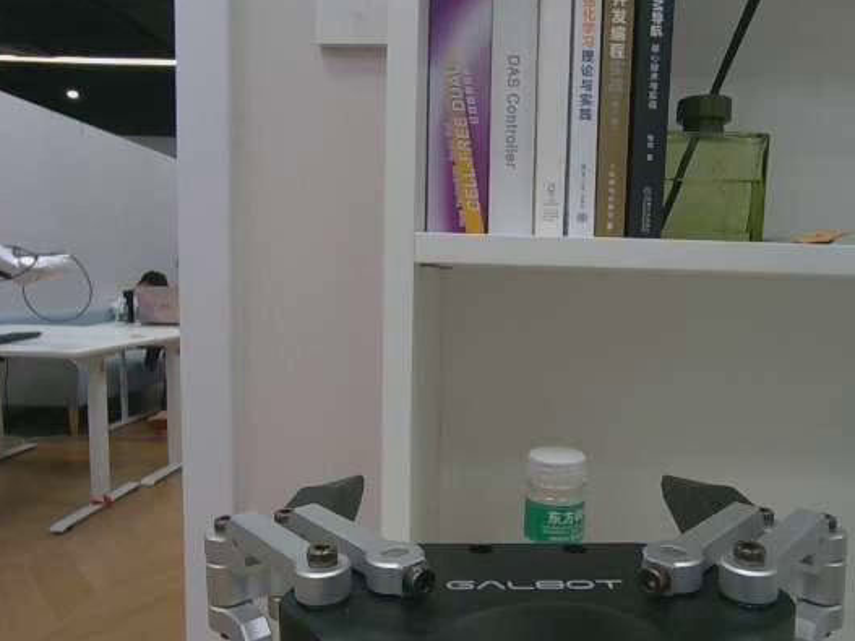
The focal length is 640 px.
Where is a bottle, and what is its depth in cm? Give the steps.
Location: (555, 482)
Edge pixels: (526, 493), (585, 496)
Span in the image = sqrt((585 - 526)^2 + (496 - 493)^2) = 59 px
True span: about 3.9 cm
Depth = focal length * true span / span in the image = 640 * 3.9 / 59 = 42.3 cm
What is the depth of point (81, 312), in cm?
383.5
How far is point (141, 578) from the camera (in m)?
2.15
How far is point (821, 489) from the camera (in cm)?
63.9
